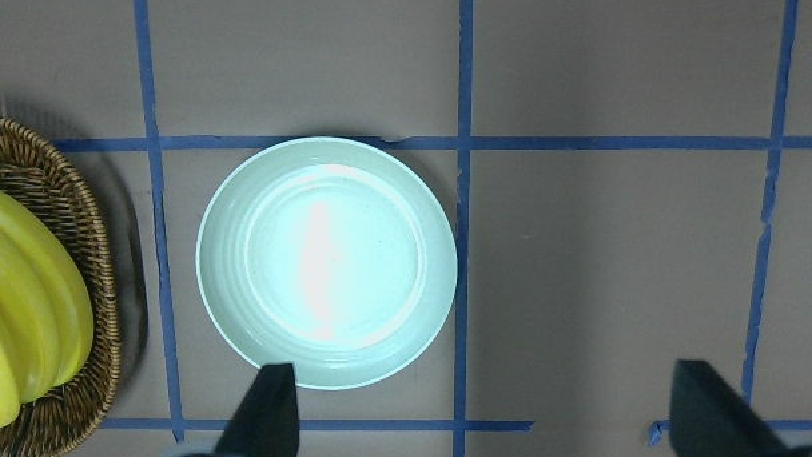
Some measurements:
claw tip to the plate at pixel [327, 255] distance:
343 millimeters
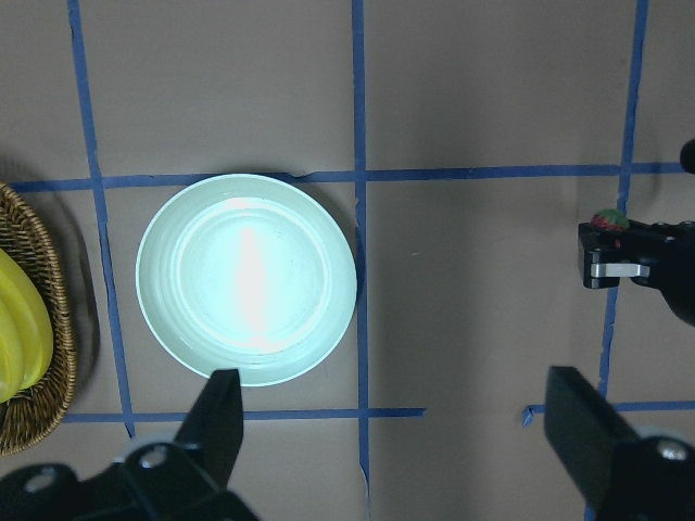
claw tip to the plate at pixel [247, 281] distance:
332 millimeters
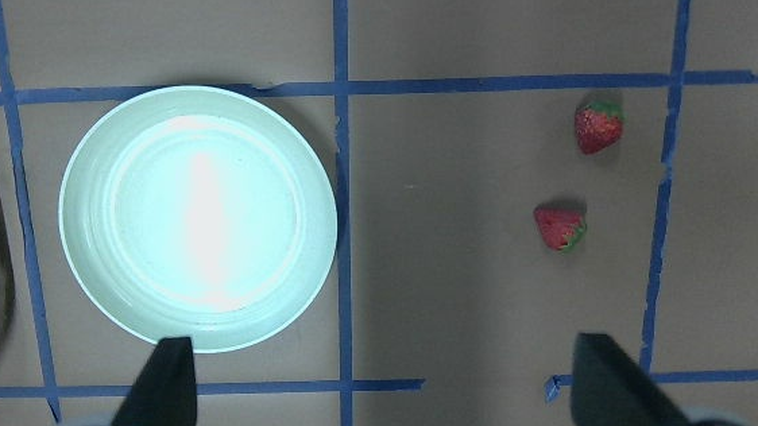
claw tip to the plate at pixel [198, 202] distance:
324 millimeters
